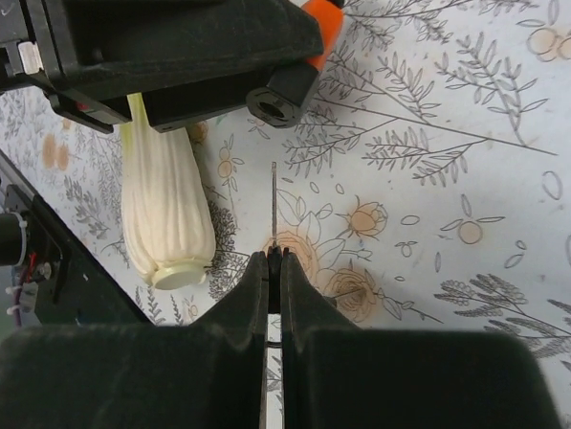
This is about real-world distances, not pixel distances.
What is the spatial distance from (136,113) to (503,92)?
21.4 centimetres

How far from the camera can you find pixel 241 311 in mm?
87

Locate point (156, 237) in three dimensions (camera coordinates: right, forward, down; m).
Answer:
(-0.074, 0.214, 0.013)

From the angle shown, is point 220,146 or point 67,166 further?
point 67,166

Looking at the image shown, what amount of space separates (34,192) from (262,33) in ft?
1.473

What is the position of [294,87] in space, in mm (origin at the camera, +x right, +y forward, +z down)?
(3, 134, -45)

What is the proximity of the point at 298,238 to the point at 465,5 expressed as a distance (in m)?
0.133

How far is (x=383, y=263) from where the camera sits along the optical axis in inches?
7.05

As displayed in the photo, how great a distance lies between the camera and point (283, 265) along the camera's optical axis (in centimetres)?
12.6

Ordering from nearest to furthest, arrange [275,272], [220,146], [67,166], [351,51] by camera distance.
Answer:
[275,272], [351,51], [220,146], [67,166]

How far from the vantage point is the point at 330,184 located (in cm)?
19.7

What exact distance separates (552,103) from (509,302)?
7.7 cm

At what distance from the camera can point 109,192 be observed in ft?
1.107

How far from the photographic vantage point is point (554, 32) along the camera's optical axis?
138 millimetres

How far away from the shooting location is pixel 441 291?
0.533 feet

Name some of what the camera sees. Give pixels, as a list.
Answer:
- key [274, 210]

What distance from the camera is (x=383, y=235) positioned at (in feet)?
0.587

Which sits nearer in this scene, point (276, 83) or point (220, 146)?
point (276, 83)
